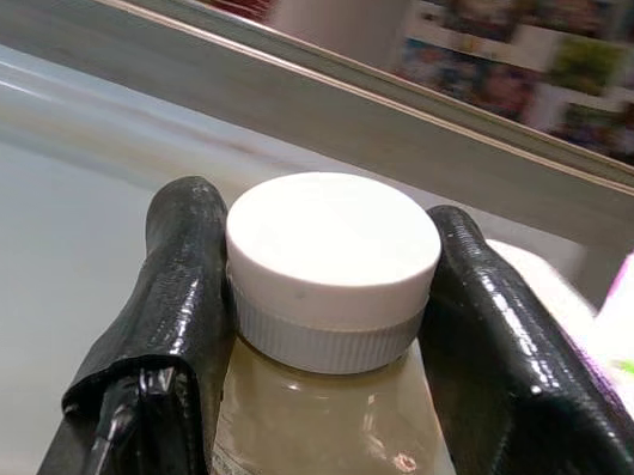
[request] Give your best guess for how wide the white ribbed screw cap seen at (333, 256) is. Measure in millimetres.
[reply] ~31 millimetres
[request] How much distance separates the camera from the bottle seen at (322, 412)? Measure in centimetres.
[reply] ~7.8 centimetres
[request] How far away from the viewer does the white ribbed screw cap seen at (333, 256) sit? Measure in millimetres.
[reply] ~70 millimetres
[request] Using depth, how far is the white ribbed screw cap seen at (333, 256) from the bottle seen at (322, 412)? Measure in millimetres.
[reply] ~27 millimetres
